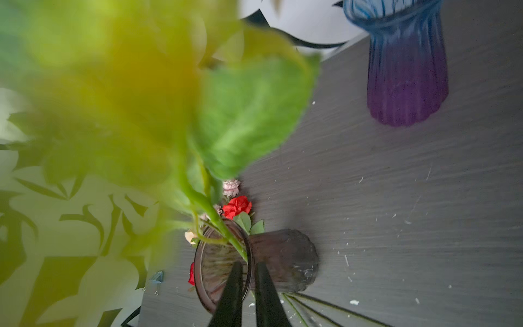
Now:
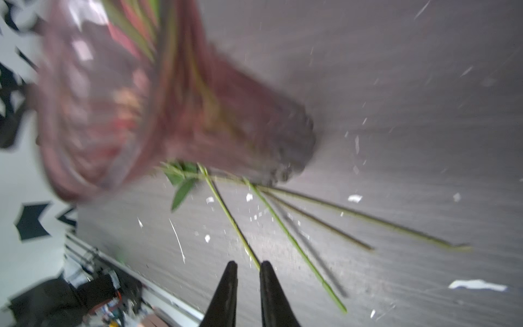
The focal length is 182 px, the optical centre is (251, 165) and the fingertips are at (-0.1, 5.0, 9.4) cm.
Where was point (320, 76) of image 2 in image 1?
[315, 213]
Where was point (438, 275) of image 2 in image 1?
out of view
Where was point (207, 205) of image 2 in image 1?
[249, 310]
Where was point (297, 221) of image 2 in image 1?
[319, 324]
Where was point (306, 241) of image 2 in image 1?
out of view
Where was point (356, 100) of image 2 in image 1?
[339, 230]
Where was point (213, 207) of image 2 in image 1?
[254, 310]
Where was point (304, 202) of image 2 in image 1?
[321, 306]
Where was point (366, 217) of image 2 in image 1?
[365, 318]
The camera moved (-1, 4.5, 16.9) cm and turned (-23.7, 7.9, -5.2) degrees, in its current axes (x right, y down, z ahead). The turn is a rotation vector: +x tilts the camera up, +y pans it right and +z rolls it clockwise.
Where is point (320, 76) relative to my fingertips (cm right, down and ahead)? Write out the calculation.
In image 1: (315, 213)
Lens distortion: small, but non-square pixels can throw off triangulation
Depth by eye ≈ 22.8 cm
Right of the camera ≈ 8.7 cm
Down from the camera ≈ -10.5 cm
Offset = (right, down, depth) - fingertips = (8.7, -10.5, 22.8) - (-0.1, 5.0, 9.4) = (8.8, -15.5, 13.4) cm
If I closed now, would that point be between the fingertips? no
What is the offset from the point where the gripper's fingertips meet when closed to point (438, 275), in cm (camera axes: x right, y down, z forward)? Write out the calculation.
In image 1: out of view, so can't triangulate
Depth by eye ≈ 17.1 cm
Right of the camera ≈ 17.7 cm
Down from the camera ≈ 9.6 cm
Offset = (right, down, depth) - fingertips = (17.7, 9.6, 17.1) - (-0.1, 5.0, 9.4) = (17.8, 4.6, 7.7) cm
If I closed now, would that point be between the fingertips? no
